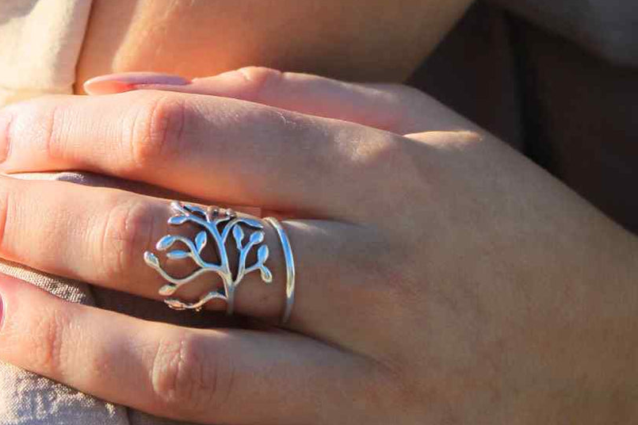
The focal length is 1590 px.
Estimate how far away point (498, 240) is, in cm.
30.6
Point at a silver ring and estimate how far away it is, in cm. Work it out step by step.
Position in the image: (219, 254)
Endpoints: (144, 252), (292, 261)
Size in pixels = sqrt((292 - 144)**2 + (261 - 252)**2) = 148 px
Real size ~ 2.7 cm
Depth = focal length * real size / size in pixels = 1590 * 2.7 / 148 = 29.0 cm
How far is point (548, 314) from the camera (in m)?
0.31
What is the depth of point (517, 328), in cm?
30.7
